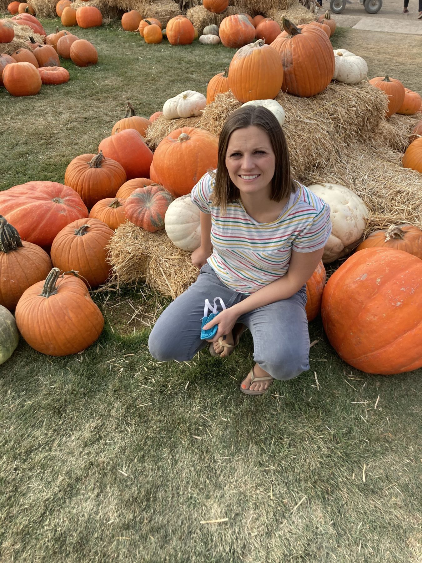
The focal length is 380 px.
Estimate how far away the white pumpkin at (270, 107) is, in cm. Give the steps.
Opposite edges: (244, 103), (284, 122)
Actual span ≈ 37.0 cm
Apparent span = √((284 − 244)² + (122 − 103)²) = 44 px
Depth = focal length × actual span ÷ apparent span = 380 × 37.0 ÷ 44 = 319.5 cm
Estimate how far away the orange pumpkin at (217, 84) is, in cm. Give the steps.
Opposite edges: (227, 68), (206, 104)
Actual span ≈ 43.4 cm
Apparent span = √((227 − 206)² + (104 − 68)²) = 42 px
Depth = focal length × actual span ÷ apparent span = 380 × 43.4 ÷ 42 = 392.7 cm
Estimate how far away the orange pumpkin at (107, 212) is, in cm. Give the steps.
Opposite edges: (88, 216), (125, 216)
Actual span ≈ 31.9 cm
Apparent span = 125 − 88 = 37 px
Depth = focal length × actual span ÷ apparent span = 380 × 31.9 ÷ 37 = 327.6 cm
